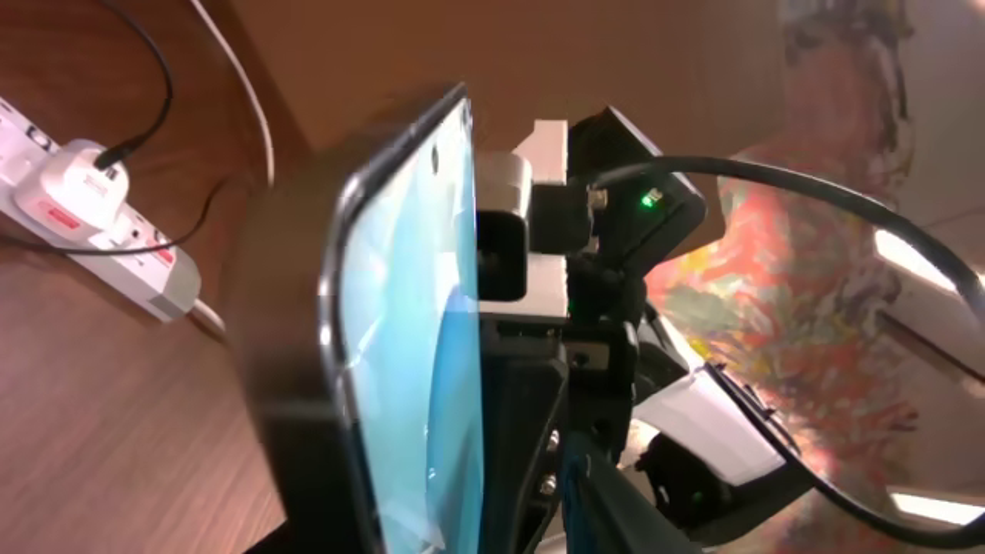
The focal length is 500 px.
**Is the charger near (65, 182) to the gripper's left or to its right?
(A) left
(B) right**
A

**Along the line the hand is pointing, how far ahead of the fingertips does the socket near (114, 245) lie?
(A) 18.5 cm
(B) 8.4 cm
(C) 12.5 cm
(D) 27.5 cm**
D

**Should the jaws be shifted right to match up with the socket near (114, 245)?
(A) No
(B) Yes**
A

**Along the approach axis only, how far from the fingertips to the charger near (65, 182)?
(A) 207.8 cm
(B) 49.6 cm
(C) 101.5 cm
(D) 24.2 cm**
D

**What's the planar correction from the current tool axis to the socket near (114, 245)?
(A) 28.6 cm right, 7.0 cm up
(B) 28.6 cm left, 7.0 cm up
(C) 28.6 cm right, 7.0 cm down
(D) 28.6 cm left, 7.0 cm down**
D

